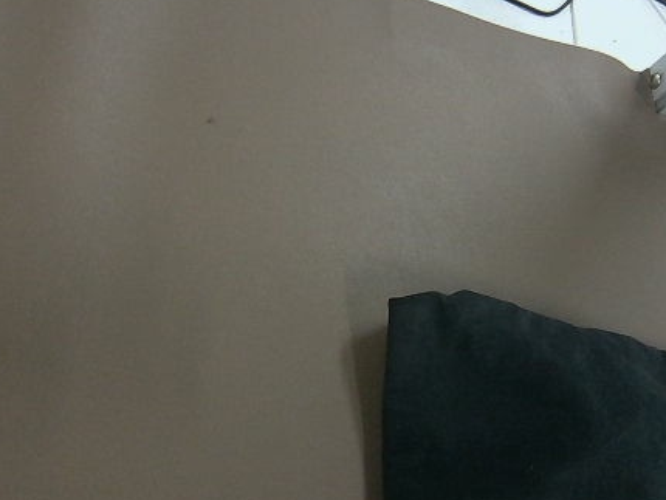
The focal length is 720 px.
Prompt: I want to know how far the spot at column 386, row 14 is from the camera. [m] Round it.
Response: I'd say 0.38 m.

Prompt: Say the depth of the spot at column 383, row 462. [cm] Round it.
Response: It's roughly 28 cm from the lens.

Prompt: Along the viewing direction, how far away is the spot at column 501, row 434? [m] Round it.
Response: About 0.30 m.

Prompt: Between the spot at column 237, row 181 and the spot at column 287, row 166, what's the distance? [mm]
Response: Roughly 25 mm.

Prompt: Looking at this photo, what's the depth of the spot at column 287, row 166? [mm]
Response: Depth: 320 mm.

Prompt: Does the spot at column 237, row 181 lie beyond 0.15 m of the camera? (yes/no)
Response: yes

